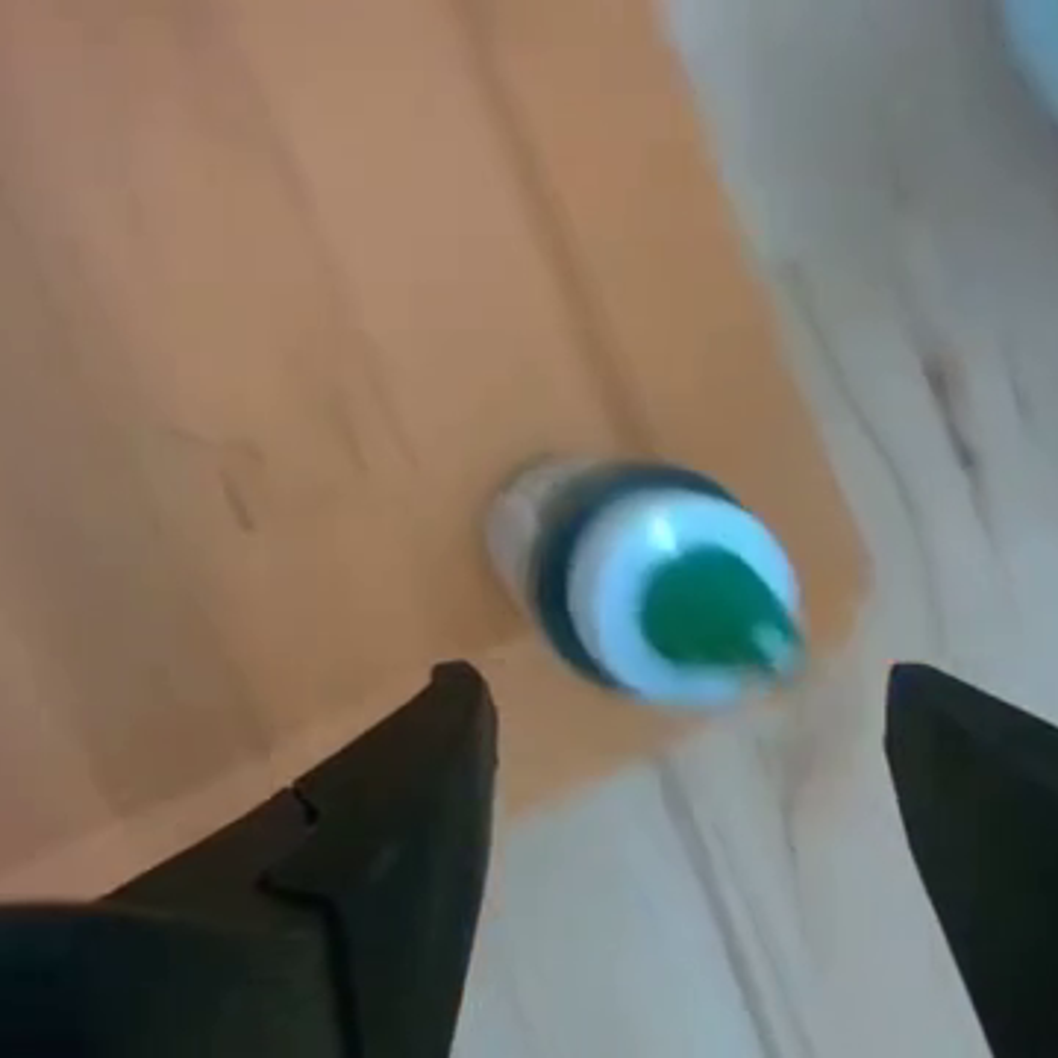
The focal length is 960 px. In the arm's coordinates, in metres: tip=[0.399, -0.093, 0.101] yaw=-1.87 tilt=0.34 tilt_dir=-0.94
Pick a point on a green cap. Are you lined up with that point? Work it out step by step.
Green cap: pixel (671, 589)
Spot straight below the gripper: (677, 682)
Offset right in the image ≈ 0.000 m
Offset up in the image ≈ 0.011 m
Image right, in the arm's axes = (cos(yaw), sin(yaw)) = (cos(-1.87), sin(-1.87)) = (-0.295, -0.956)
Image up, in the arm's axes = (-sin(yaw), cos(yaw)) = (0.956, -0.295)
Move = offset right × image right + offset up × image up = 0.000 × (-0.295, -0.956) + 0.011 × (0.956, -0.295) = (0.011, -0.003) m
New position = tip + move = (0.399, -0.093) + (0.011, -0.003) = (0.410, -0.096) m
Length of the move = √(0.011² + (-0.003)²) = 0.011 m
Lined up (within 0.02 m)? 0.011 < 0.02, so yes
